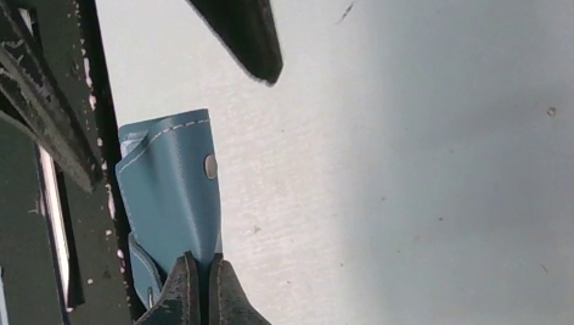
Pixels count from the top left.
Give an estimate of the distance between pixel x=460, y=214 and pixel x=399, y=139. Report lengths in inches. Just the number.
=> 2.0
How far is pixel x=101, y=68 from where the picture was taken? Report lengths in inches. Just the number.
=> 14.7
Measure pixel x=101, y=68 to pixel x=158, y=57, straight line. Report lengths in inches. Just the number.
=> 2.1
What's the depth of pixel x=399, y=139 in this frame? Report lengths in inches. Just the number.
=> 11.5
i need the depth for pixel x=467, y=4
Report lengths in inches. Just the number.
=> 11.3
How far is pixel x=17, y=270 from me, looking through this camera? Report lengths in inches. Just the number.
=> 14.7
Estimate depth: pixel x=460, y=214. Report lengths in inches. Just the number.
=> 10.9
What's the camera depth reading for pixel x=283, y=74? Report lengths in inches. Just the number.
=> 12.5
